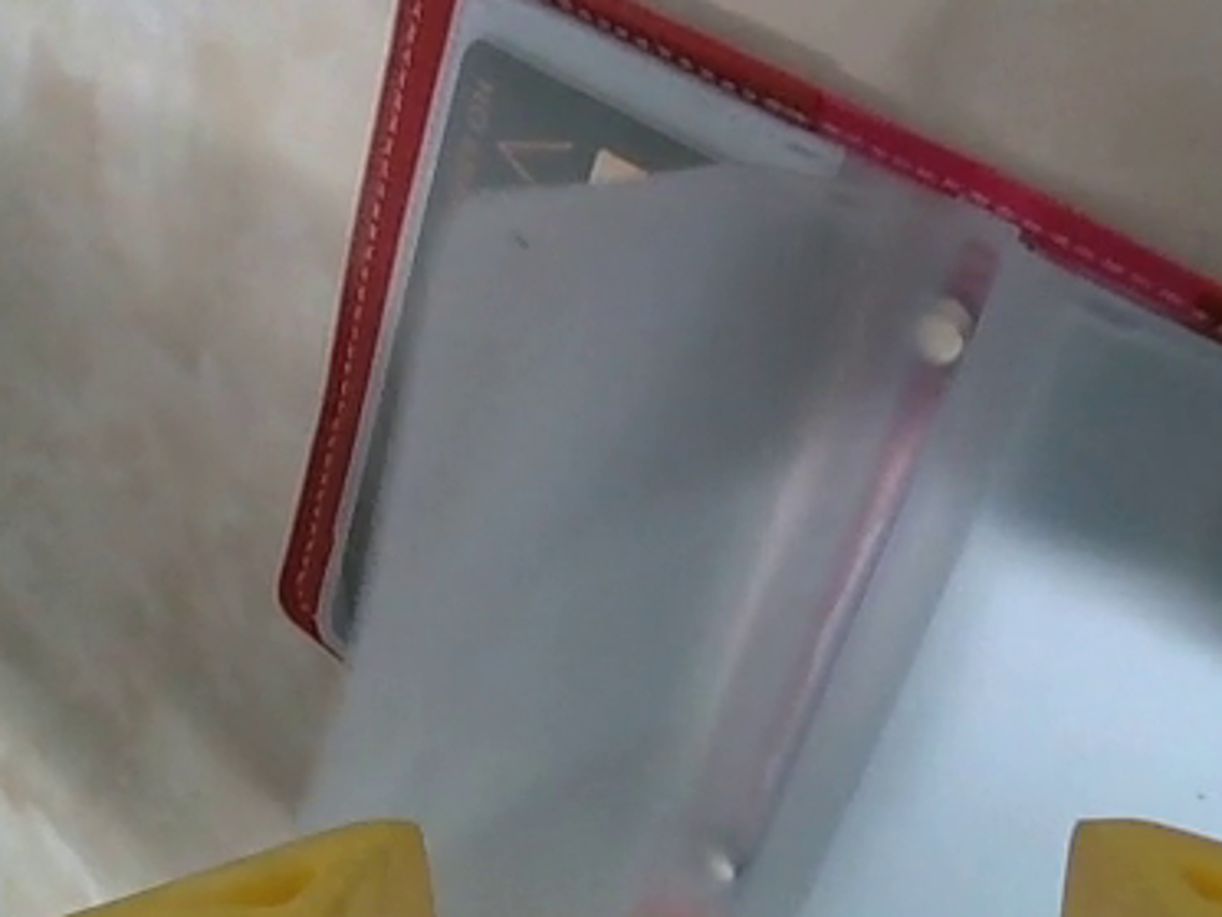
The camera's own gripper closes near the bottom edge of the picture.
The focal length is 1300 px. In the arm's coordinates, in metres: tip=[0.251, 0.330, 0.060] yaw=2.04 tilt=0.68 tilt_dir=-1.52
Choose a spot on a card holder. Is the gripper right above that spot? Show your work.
Card holder: pixel (395, 152)
Going straight down, the gripper lands at: (1020, 671)
Error right in the image ~ -0.089 m
Error up in the image ~ 0.052 m
Image right, in the arm's axes = (cos(yaw), sin(yaw)) = (cos(2.04), sin(2.04)) = (-0.452, 0.892)
Image up, in the arm's axes = (-sin(yaw), cos(yaw)) = (-0.892, -0.452)
Move = error right * image right + error up * image up = -0.089 * (-0.452, 0.892) + 0.052 * (-0.892, -0.452) = (-0.006, -0.103) m
New position = tip + move = (0.251, 0.330) + (-0.006, -0.103) = (0.245, 0.227) m
Distance to move = sqrt((-0.006)**2 + (-0.103)**2) = 0.103 m
Lined up (within 0.02 m)? 0.103 >= 0.02, so no
